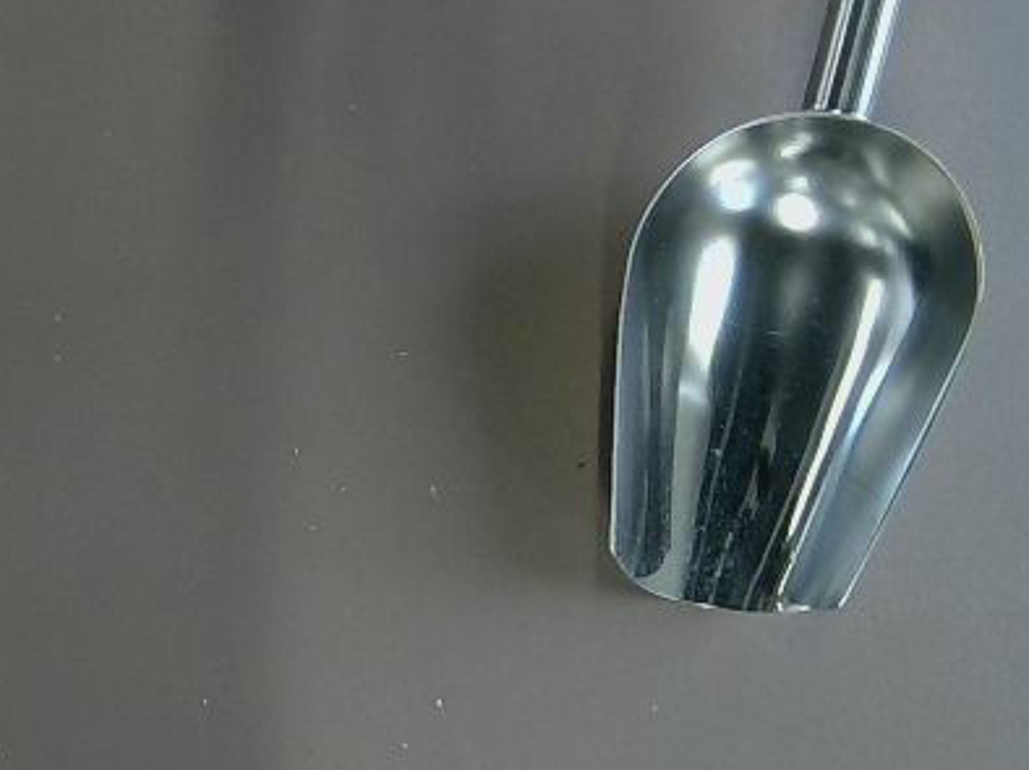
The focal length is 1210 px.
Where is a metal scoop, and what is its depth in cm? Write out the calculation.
Position in the image: (805, 259)
Endpoints: (709, 144), (980, 262)
Span in pixels = √((980 − 709)² + (262 − 144)²) = 296 px
True span ≈ 8.0 cm
Distance = focal length × true span / span in pixels = 1210 × 8.0 / 296 = 32.7 cm
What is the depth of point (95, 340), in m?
0.368
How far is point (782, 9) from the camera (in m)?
0.374
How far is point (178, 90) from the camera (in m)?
0.371
